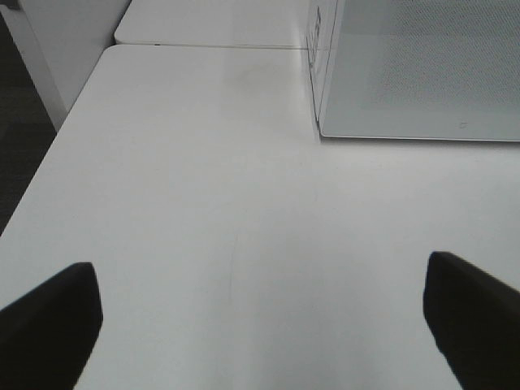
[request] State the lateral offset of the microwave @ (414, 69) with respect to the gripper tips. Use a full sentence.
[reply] Compared with the fingertips, the microwave @ (414, 69) sits off to the side by 17.9 cm to the right.
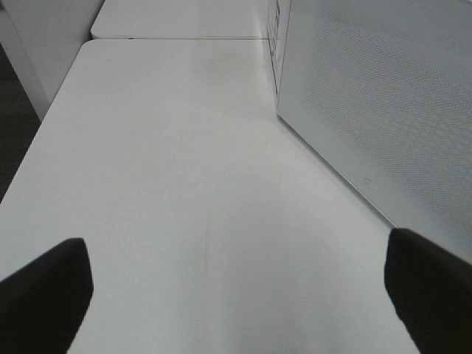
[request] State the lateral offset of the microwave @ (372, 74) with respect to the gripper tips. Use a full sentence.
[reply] Compared with the fingertips, the microwave @ (372, 74) sits off to the side by 13.7 cm to the right.
